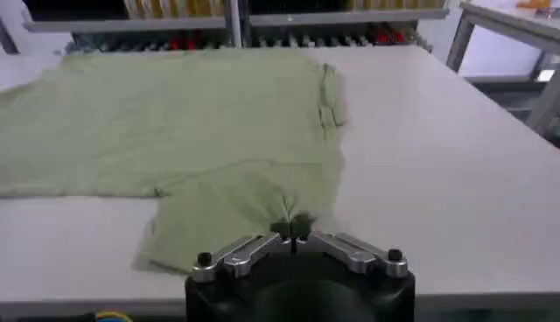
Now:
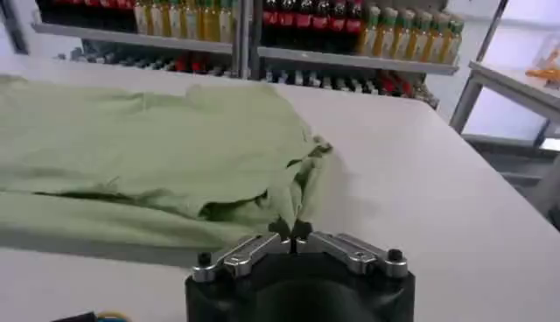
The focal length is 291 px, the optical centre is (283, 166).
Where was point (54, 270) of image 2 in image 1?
[161, 209]
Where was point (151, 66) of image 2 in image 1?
[148, 49]
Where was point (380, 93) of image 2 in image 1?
[374, 45]
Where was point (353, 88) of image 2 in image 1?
[347, 45]
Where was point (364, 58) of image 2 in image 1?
[354, 12]
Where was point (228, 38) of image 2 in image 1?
[219, 11]
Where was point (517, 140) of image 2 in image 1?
[512, 75]
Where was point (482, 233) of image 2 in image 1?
[478, 147]
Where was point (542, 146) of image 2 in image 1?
[538, 78]
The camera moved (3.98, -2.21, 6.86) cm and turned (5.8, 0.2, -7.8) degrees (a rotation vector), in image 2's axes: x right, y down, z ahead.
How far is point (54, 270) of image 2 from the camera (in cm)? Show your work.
In image 1: (161, 209)
Lens distortion: small
Without the rotation = (161, 209) rotated by (-5.8, -0.2, 7.8) degrees = (151, 222)
Parallax in x = 151 - 54 = 97 px
Pixels from centre = 151 - 283 = -132 px
Depth = (focal length * move right - pixels from centre * move ahead) / parallax = (291 * 3.98 - (-132) * 6.86) / 97 = (1158.18 - (-905.52)) / 97 = 2063.7 / 97 = 21.3 cm
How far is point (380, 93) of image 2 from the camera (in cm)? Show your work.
In image 1: (374, 45)
Lens distortion: small
Without the rotation = (374, 45) rotated by (-5.8, -0.2, 7.8) degrees = (383, 91)
Parallax in x = 383 - 380 = 3 px, too small to triangulate
Depth by eye ≈ 136.8 cm
